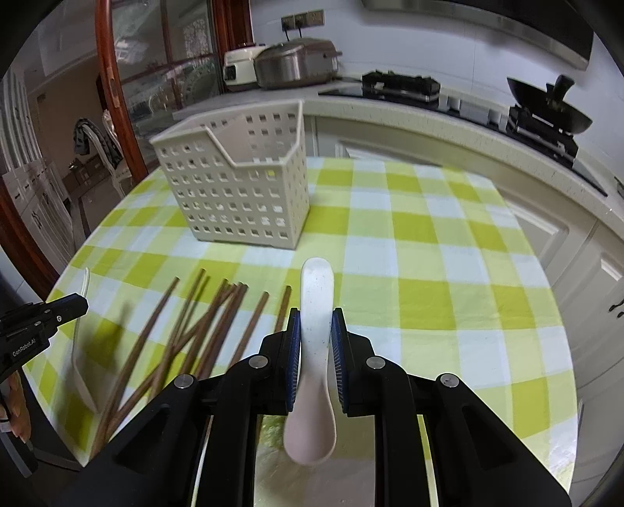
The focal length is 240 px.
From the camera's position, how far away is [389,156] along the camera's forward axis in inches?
19.86

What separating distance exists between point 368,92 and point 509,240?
539mm

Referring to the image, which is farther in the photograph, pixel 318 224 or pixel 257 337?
pixel 318 224

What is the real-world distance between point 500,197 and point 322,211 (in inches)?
13.18

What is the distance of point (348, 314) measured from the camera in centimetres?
21.1

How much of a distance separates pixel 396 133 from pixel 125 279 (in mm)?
559

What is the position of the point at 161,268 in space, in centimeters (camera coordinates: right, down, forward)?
(-19.6, 1.3, 26.6)

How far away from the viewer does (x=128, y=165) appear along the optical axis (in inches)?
34.26

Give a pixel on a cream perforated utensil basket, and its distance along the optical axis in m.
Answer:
(238, 194), 0.224 m

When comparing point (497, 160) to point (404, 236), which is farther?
point (497, 160)

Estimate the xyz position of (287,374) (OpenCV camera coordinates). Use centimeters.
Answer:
(-0.9, 4.0, 7.5)

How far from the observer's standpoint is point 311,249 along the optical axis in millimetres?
270

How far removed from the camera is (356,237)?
27.9 centimetres

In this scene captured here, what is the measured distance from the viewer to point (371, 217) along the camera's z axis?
30.4 centimetres

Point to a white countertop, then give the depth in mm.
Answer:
(429, 116), 368 mm

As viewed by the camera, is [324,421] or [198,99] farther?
[198,99]

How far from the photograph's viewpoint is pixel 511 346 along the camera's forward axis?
0.537 ft

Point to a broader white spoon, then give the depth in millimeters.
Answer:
(317, 312), 116 millimeters

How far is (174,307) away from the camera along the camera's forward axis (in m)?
0.224

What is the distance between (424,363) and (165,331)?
24.6 cm

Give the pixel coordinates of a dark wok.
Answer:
(553,111)
